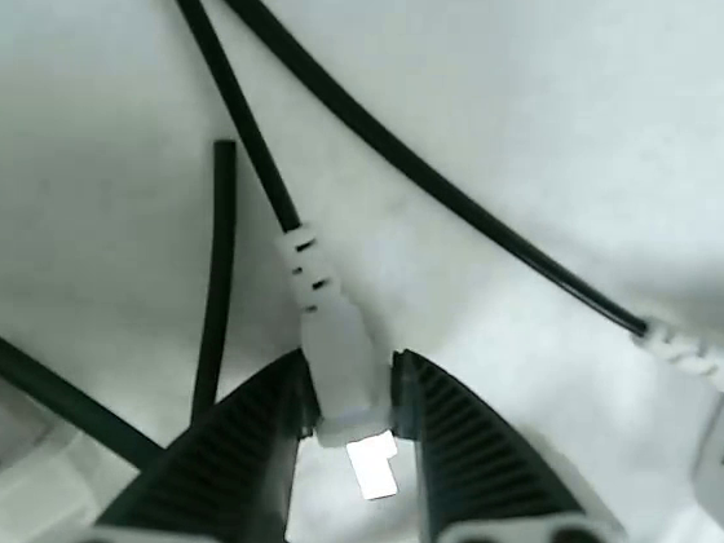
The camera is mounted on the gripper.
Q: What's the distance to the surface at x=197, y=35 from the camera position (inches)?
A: Close to 4 inches.
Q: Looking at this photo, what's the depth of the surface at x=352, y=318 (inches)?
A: Somewhere near 5 inches.
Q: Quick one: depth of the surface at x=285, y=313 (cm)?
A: The surface at x=285, y=313 sits about 13 centimetres away.
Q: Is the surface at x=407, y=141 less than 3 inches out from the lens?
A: nope
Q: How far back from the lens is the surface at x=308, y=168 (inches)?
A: The surface at x=308, y=168 sits about 5 inches away.
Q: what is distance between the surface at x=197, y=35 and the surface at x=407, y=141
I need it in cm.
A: It comes to 5 centimetres.
